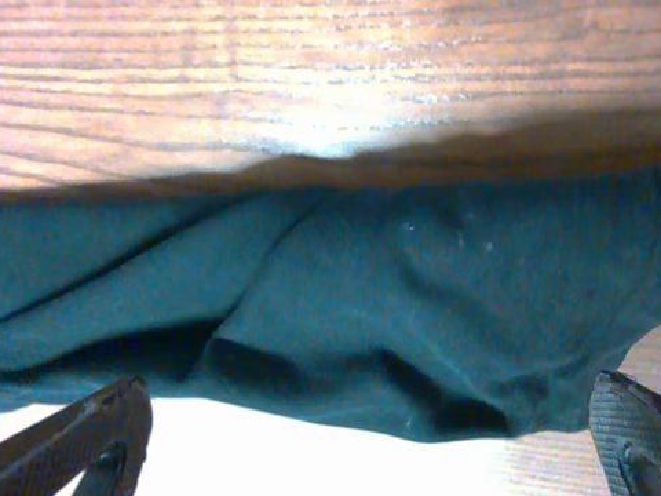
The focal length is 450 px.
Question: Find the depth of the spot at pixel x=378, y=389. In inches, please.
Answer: That's 8.1 inches.

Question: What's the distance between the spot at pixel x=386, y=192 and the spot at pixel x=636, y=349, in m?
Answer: Looks like 0.144 meters.

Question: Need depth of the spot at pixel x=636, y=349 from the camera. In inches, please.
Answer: Roughly 7.9 inches from the viewpoint.

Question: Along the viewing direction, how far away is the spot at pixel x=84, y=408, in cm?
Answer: It's 8.2 centimeters away.

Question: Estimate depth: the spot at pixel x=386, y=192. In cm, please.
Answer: Estimated at 18.1 centimeters.

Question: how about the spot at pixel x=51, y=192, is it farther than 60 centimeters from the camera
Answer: nope

